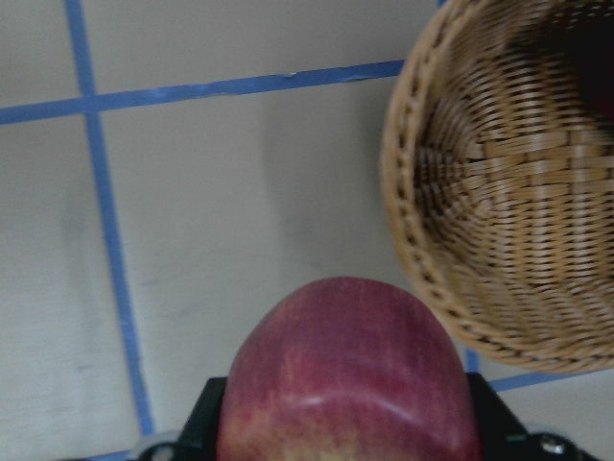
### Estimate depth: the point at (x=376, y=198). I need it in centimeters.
30.4 cm from the camera.

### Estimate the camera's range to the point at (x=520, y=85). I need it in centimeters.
Somewhere near 29.8 cm.

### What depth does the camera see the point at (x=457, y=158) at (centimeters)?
Estimated at 30.0 cm.

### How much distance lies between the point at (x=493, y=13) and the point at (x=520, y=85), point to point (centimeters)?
About 6.2 cm, straight-line.

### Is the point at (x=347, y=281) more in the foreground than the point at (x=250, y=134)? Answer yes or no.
Yes

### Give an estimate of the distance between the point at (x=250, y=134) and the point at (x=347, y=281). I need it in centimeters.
Looks like 15.8 cm.

